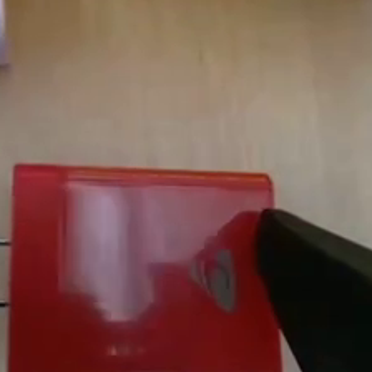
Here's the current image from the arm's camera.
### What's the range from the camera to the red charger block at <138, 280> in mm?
105 millimeters

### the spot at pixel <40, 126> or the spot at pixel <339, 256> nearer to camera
the spot at pixel <339, 256>

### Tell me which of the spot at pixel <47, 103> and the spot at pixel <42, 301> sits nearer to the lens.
the spot at pixel <42, 301>

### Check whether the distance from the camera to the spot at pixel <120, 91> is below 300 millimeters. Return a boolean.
true

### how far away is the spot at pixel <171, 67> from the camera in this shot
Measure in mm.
139 millimeters

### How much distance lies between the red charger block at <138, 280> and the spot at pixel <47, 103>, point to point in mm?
52 millimeters

